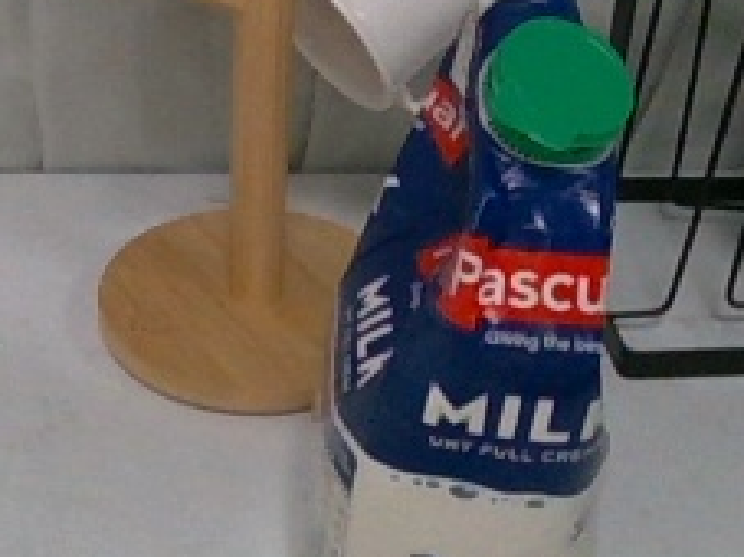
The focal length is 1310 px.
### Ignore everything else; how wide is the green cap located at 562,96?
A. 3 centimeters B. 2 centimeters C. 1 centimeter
A.

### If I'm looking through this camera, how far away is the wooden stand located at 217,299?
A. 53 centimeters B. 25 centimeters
A.

